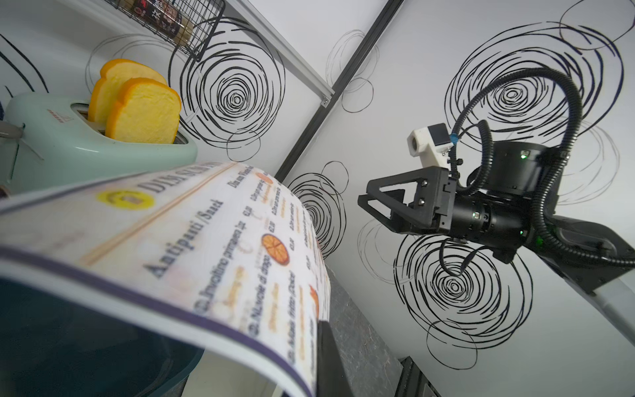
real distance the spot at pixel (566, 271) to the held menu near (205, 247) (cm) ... 36.5
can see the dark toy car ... no
